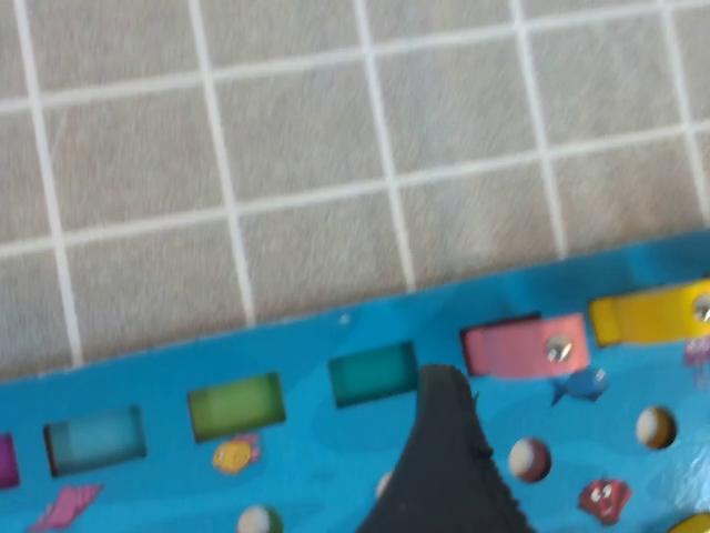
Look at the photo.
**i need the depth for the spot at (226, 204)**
19.1 cm

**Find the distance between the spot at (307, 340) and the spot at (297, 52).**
8.4 cm

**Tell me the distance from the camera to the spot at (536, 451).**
19.5 cm

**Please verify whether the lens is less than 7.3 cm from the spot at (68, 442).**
nope

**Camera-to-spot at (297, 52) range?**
19.7 cm

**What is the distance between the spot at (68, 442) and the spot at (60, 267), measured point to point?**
4.7 cm

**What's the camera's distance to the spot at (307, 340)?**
18.4 cm

